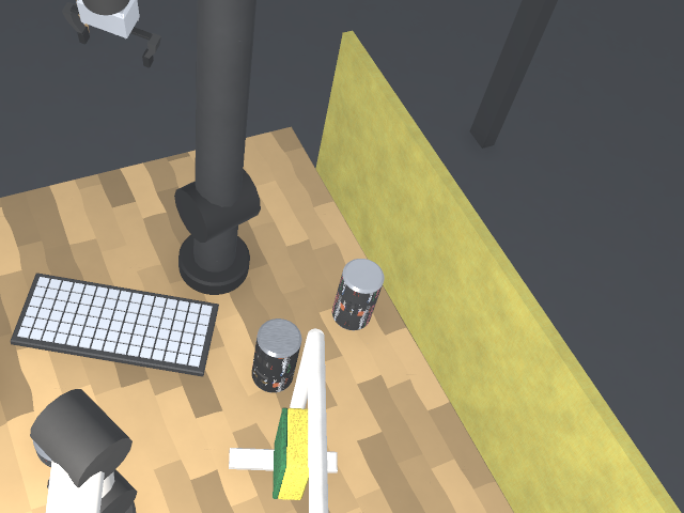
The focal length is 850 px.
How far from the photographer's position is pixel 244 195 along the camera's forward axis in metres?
1.27

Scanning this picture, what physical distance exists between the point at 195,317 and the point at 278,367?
19.0 cm

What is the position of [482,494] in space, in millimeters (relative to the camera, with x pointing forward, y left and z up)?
(1274, -210, -356)

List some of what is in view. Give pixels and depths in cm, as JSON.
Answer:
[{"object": "keyboard", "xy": [117, 324], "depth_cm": 132.2}, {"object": "can", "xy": [357, 294], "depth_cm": 131.2}, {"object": "sponge", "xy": [291, 455], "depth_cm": 91.5}]

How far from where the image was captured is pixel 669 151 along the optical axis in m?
2.76

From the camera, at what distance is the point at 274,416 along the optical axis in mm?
1293

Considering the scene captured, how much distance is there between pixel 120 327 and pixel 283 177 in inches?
17.09

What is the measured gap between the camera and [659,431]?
2153mm

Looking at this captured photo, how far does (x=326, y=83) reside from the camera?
2697 millimetres

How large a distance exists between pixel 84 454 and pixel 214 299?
532mm

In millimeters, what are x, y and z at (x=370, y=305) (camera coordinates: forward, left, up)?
(1345, -45, -77)

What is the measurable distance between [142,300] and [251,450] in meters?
0.31

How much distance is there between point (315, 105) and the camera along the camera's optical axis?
2634 millimetres

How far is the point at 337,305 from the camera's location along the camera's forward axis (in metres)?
1.37

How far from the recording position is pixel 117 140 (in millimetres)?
2426

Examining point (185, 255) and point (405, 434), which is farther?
point (185, 255)

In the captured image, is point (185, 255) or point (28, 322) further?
point (185, 255)
